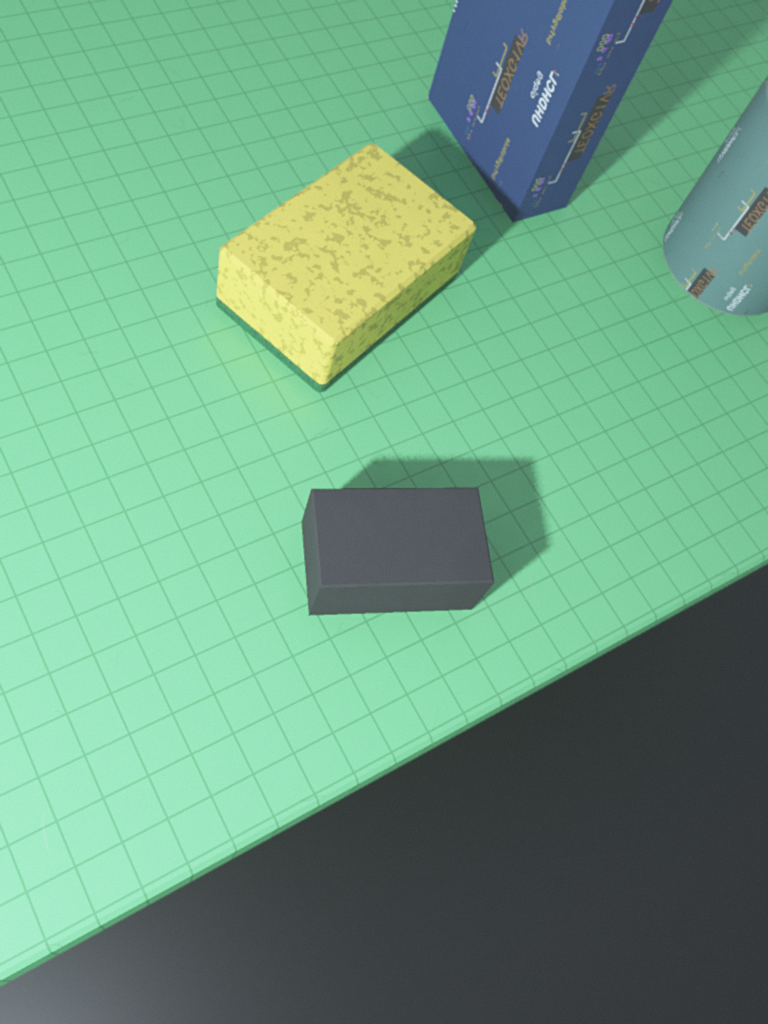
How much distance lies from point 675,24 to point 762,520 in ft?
1.169

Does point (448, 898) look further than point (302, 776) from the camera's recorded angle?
Yes

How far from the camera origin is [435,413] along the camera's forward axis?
43.9 centimetres

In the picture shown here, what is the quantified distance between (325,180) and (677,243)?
19.1cm

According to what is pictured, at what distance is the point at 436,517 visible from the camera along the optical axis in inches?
14.85

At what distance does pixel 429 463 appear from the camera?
1.398 feet

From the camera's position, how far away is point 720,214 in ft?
1.513

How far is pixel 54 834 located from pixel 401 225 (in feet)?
0.955

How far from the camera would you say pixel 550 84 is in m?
0.438

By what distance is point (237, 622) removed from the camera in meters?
0.375

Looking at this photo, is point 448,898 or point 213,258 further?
point 448,898

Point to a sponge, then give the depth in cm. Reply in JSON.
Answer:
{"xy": [342, 265], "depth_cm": 41.4}

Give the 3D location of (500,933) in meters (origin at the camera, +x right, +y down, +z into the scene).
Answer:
(0.121, 0.437, 0.980)

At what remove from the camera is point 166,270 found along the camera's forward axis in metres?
0.443

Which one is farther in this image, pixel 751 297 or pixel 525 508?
pixel 751 297

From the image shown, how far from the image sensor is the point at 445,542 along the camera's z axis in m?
0.373

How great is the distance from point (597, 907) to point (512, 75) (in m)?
0.858

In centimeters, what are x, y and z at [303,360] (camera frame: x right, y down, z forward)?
(-3.6, -6.7, 41.9)
